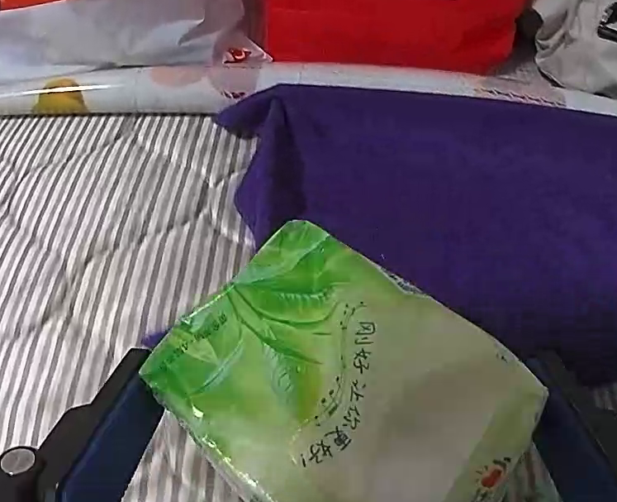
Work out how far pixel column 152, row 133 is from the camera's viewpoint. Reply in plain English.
Estimated at 14.4 inches.
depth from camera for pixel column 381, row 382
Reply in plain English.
About 3.7 inches.
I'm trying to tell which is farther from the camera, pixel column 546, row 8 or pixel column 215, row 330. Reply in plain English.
Pixel column 546, row 8 is further.
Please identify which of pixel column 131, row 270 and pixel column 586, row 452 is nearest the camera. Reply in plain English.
Pixel column 586, row 452.
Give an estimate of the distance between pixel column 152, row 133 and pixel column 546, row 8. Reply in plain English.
The distance is about 14.2 inches.
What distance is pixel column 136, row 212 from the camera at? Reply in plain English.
It's 12.5 inches away.
